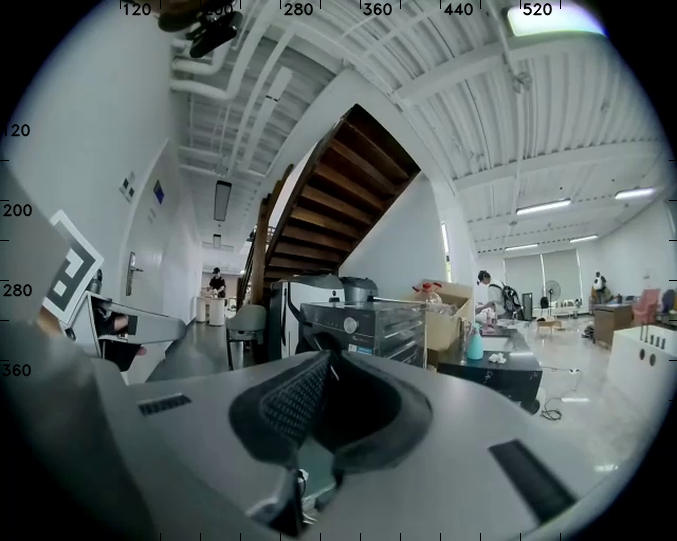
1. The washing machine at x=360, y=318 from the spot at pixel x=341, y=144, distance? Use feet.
5.3
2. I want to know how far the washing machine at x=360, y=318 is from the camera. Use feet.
2.0
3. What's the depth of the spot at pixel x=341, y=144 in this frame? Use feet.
4.3
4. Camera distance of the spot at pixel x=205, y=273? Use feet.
14.6
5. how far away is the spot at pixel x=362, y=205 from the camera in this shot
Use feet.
6.6
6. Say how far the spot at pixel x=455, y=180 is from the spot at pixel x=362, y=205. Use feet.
5.3
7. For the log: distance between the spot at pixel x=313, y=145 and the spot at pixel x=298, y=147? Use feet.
0.5
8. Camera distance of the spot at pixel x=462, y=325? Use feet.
3.1
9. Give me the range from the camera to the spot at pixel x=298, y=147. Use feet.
4.4
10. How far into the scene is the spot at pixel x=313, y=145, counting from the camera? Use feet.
4.3
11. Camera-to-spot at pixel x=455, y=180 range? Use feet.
6.3
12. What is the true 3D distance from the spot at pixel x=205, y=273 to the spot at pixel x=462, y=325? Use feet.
20.6
